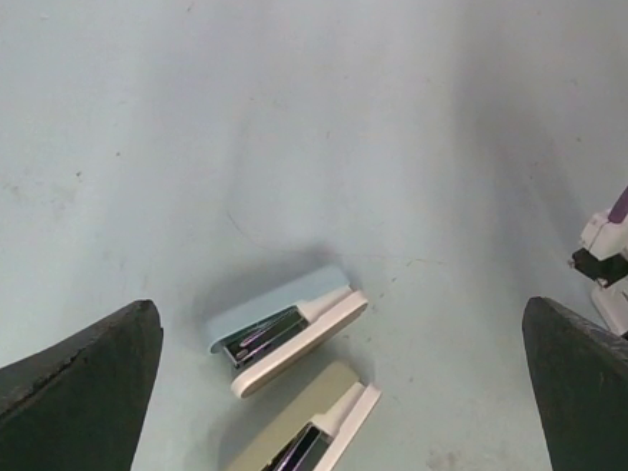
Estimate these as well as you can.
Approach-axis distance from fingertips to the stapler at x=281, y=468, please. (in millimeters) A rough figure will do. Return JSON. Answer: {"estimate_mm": 39}
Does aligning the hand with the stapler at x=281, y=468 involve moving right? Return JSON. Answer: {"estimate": false}
